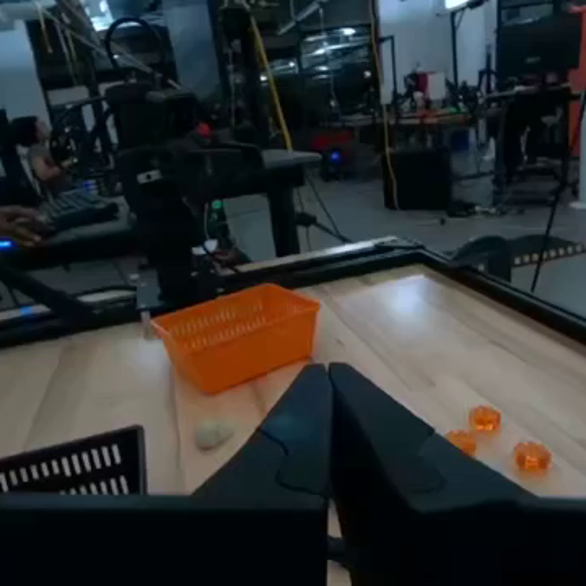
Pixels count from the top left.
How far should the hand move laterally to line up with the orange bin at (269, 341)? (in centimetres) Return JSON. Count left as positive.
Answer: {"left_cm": 1.5}
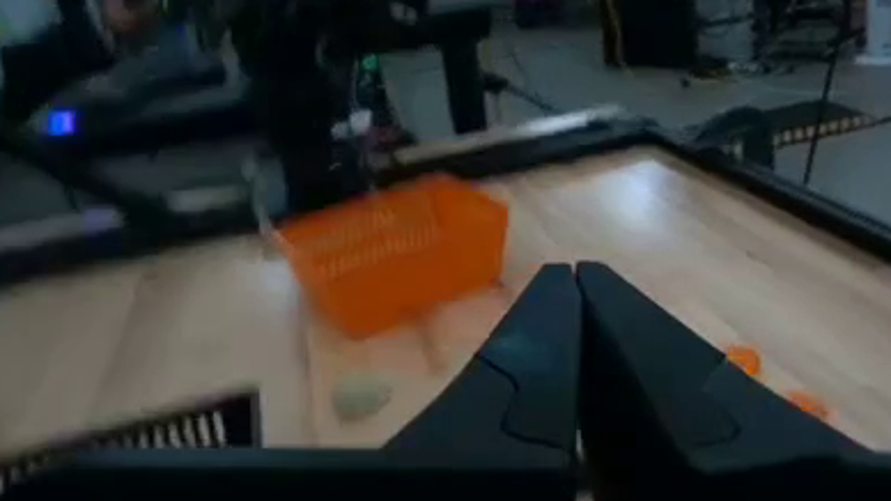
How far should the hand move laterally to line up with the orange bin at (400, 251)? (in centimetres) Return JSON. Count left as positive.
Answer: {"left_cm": 7.7}
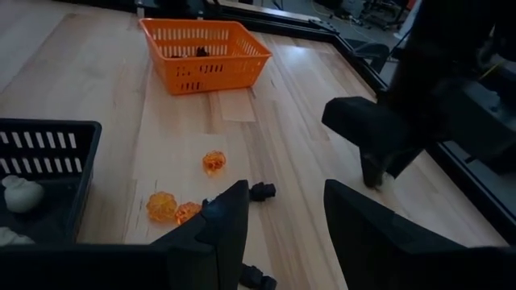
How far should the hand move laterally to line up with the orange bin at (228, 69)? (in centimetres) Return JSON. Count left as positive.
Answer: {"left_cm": 5.3}
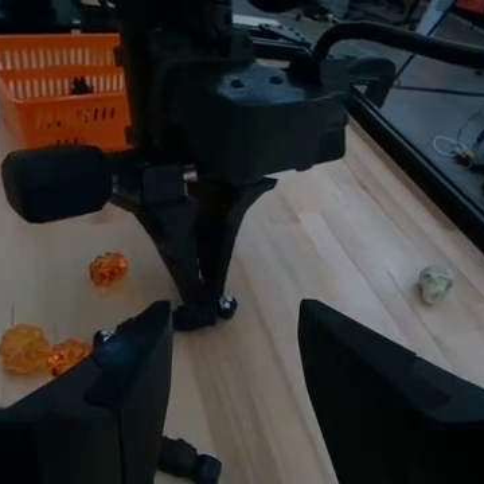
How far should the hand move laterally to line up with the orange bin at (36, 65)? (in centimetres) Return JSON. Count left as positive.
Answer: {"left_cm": 14.7}
